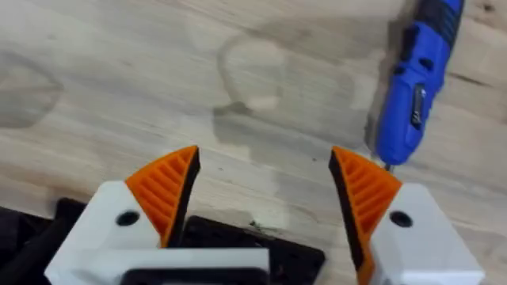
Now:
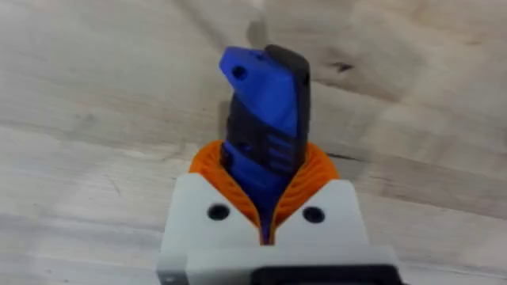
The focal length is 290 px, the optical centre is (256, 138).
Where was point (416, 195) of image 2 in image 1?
out of view
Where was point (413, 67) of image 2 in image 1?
out of view
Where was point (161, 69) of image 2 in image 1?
out of view
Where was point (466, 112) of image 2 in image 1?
out of view
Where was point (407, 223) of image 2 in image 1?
out of view
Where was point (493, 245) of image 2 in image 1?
out of view
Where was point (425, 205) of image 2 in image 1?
out of view
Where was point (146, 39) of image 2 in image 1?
out of view
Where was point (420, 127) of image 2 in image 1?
out of view
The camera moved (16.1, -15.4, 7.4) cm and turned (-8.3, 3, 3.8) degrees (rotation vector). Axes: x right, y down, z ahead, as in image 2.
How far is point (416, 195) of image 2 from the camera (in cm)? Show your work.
In image 1: out of view, so can't triangulate
Depth by eye ≈ 25.1 cm
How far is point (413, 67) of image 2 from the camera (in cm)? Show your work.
In image 1: out of view, so can't triangulate
Depth by eye ≈ 19.1 cm
